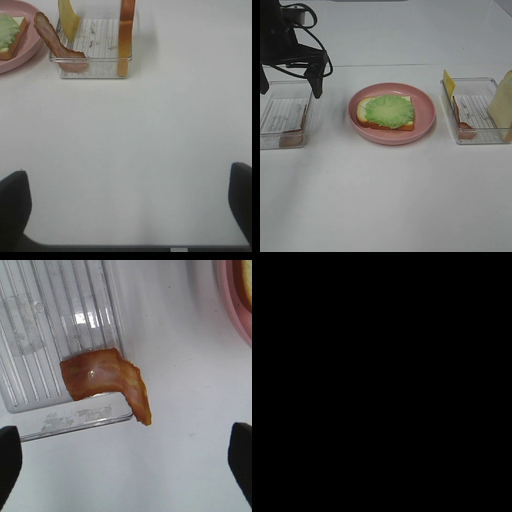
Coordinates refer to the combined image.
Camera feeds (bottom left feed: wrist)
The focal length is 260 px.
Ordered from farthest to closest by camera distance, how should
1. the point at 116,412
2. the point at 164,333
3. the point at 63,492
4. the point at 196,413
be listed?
the point at 63,492
the point at 196,413
the point at 164,333
the point at 116,412

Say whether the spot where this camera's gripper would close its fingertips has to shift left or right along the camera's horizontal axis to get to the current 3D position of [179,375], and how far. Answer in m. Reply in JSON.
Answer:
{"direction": "right", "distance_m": 0.053}

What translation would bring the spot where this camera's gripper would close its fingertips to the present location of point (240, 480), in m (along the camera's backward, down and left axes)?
(0.008, 0.014, -0.050)

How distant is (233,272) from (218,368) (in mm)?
86

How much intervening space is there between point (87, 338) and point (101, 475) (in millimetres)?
147

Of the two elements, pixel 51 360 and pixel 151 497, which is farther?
pixel 151 497

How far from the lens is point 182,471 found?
285 millimetres

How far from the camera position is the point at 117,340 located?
0.238 m

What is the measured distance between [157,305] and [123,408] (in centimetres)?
9.7

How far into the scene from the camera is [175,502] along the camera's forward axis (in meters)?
0.296

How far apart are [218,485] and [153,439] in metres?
0.093

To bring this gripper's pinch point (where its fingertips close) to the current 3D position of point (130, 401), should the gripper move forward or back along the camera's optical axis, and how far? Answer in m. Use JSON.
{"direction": "forward", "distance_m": 0.077}

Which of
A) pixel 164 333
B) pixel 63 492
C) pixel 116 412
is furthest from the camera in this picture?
pixel 63 492

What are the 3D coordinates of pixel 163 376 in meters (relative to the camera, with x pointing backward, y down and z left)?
(-0.251, -0.009, -0.036)

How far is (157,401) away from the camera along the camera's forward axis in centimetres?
25.9

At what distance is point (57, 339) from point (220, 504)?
0.250 m

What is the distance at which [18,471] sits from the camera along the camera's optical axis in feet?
0.388

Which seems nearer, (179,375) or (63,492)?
(179,375)

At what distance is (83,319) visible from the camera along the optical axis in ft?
0.761

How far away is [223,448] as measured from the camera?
277mm

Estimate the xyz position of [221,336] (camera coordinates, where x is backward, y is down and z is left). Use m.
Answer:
(-0.241, -0.046, -0.089)

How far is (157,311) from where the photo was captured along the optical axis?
0.762ft

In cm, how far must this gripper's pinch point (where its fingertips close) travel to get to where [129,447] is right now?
15.6

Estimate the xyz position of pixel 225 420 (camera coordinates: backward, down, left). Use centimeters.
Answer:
(-26.7, 3.5, -10.1)

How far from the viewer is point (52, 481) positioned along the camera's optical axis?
282mm

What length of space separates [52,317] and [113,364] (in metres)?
0.069

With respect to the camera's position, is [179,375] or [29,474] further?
[29,474]
